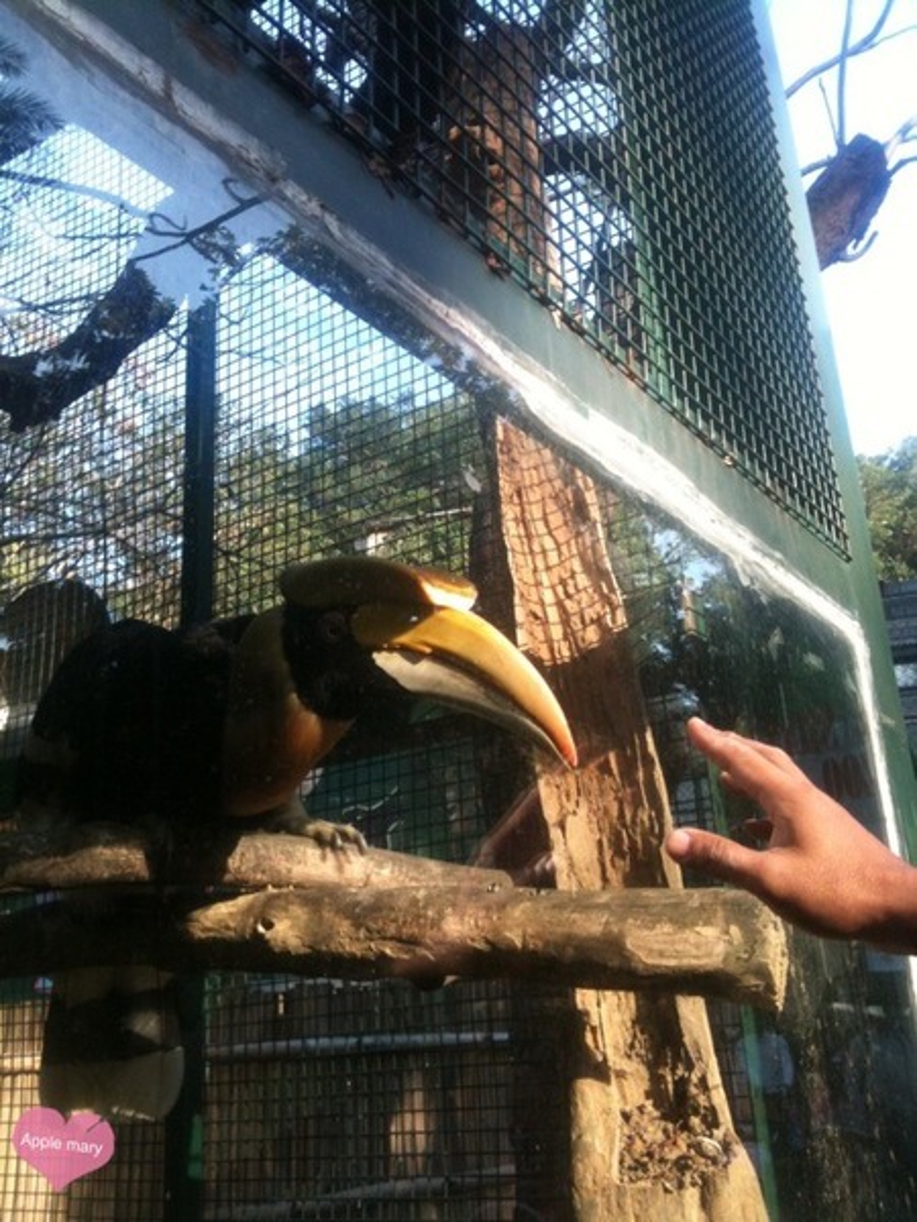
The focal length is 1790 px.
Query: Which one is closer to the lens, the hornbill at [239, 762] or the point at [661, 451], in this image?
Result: the hornbill at [239, 762]
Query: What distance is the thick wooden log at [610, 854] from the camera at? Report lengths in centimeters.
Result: about 195.8 centimeters
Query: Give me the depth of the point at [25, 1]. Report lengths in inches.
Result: about 61.9 inches
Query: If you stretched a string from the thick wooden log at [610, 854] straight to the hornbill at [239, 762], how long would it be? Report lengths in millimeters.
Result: about 422 millimeters
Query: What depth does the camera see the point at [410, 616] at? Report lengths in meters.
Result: about 1.838 meters
